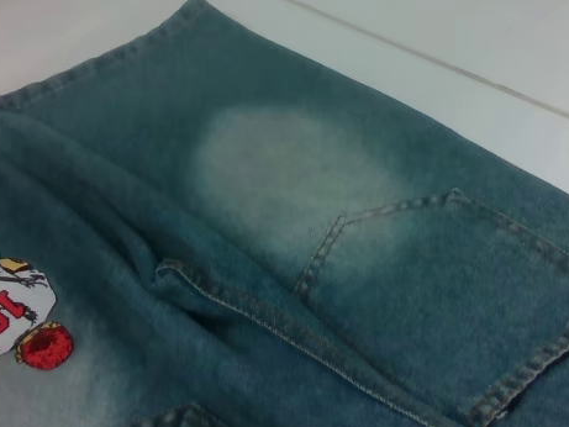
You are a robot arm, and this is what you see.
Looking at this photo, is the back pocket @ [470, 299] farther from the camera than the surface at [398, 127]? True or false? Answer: false
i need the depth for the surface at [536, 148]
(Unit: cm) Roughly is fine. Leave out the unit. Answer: 41
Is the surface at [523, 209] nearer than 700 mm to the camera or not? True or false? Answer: true
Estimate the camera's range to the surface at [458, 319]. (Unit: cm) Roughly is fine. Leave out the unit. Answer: 34
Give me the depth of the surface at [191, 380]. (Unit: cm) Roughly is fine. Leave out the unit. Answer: 34
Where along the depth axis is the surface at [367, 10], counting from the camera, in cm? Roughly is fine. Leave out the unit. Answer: 53
